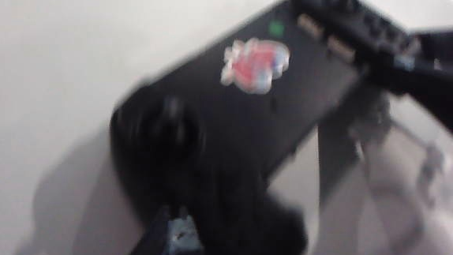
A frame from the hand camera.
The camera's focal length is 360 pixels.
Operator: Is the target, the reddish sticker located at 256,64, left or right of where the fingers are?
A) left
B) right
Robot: B) right
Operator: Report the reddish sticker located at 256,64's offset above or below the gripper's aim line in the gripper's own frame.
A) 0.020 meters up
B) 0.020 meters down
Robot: B) 0.020 meters down
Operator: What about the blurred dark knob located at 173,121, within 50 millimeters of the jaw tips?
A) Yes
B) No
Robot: B) No
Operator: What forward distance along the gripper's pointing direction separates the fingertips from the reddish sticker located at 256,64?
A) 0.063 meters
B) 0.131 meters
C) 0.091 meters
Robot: B) 0.131 meters
